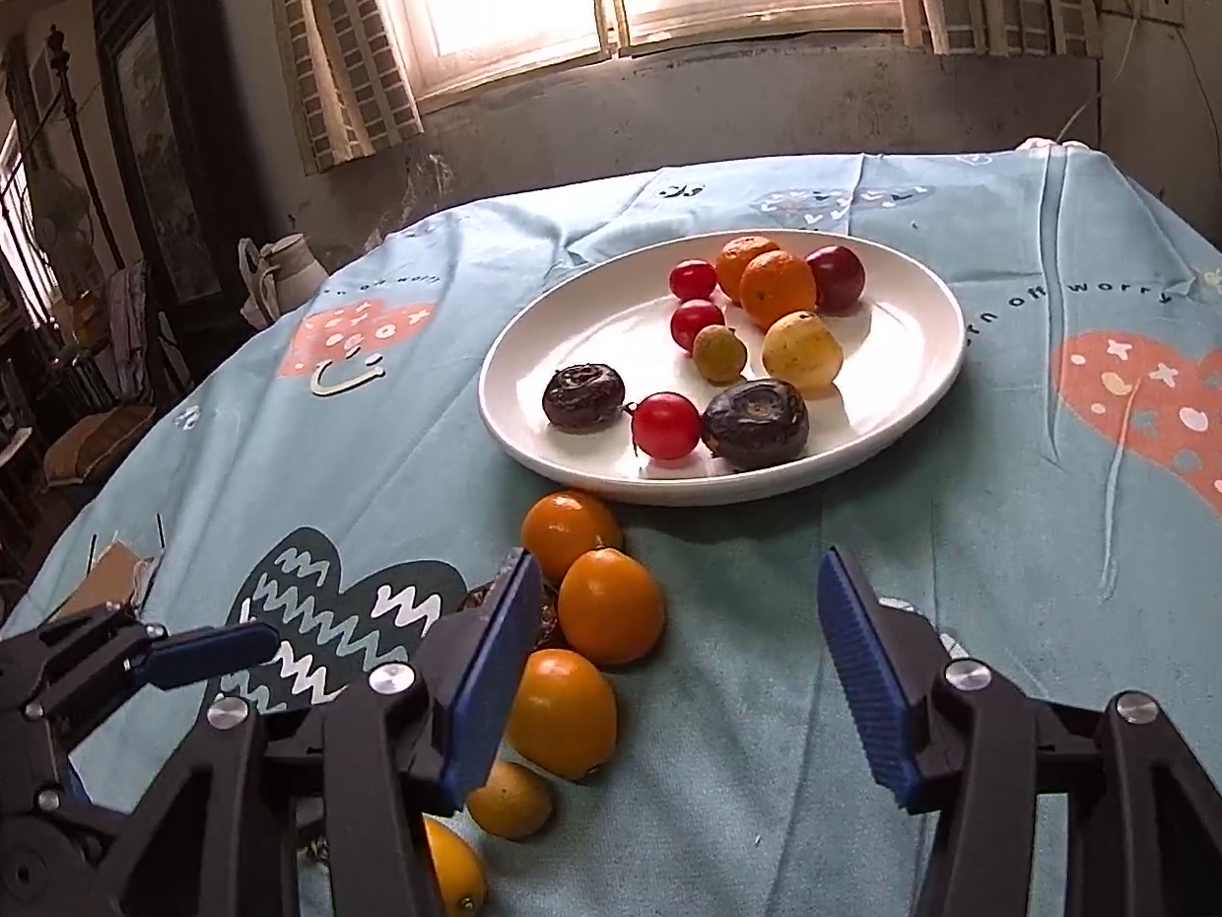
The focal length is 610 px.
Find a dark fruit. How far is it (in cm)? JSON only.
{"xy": [754, 423], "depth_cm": 24.6}
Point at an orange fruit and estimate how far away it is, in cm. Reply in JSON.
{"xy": [612, 600], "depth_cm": 18.9}
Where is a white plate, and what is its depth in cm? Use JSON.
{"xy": [902, 338], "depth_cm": 31.1}
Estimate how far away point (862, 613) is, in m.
0.095
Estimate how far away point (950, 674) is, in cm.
7.4
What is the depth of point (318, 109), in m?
0.955
